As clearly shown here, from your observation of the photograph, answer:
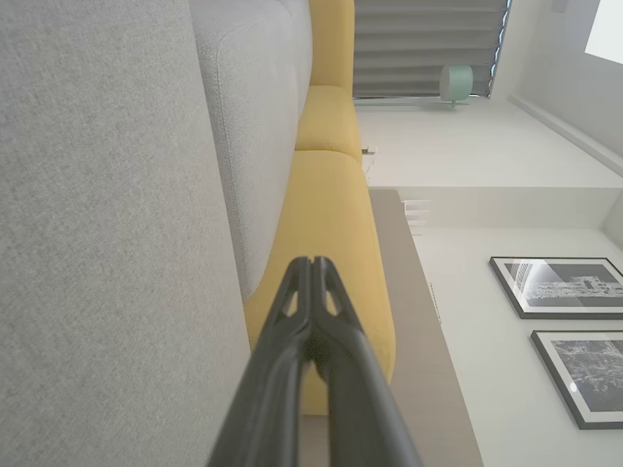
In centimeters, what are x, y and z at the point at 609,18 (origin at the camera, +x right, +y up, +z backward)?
(205.3, 148.3, -245.1)

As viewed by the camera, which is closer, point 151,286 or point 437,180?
point 151,286

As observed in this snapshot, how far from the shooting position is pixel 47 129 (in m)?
0.160

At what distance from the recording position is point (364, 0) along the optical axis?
10.874 ft

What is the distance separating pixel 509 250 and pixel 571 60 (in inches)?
74.29

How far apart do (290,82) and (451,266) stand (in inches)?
51.62

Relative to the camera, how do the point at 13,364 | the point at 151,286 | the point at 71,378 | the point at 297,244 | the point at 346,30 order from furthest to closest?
the point at 346,30
the point at 297,244
the point at 151,286
the point at 71,378
the point at 13,364

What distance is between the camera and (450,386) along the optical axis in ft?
3.442

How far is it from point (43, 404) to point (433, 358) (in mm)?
1141

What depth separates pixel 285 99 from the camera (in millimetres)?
1067

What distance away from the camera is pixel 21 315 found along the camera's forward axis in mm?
148

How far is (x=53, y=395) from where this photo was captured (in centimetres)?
16.4

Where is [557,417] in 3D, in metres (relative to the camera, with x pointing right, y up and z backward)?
(0.875, -0.657, -1.280)

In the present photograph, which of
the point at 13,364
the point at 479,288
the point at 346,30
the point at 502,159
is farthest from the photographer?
the point at 346,30

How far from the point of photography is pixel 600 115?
2566 mm

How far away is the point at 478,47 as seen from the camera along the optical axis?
11.415 feet

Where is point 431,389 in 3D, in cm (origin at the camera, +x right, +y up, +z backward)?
(34.2, -44.8, -104.4)

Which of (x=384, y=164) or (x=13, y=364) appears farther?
(x=384, y=164)

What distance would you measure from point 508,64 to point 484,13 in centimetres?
51.8

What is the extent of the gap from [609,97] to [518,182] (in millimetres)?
1109

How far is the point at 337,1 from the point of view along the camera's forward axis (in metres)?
2.586

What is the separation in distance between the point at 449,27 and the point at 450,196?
216.6cm

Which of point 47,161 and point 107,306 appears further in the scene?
point 107,306
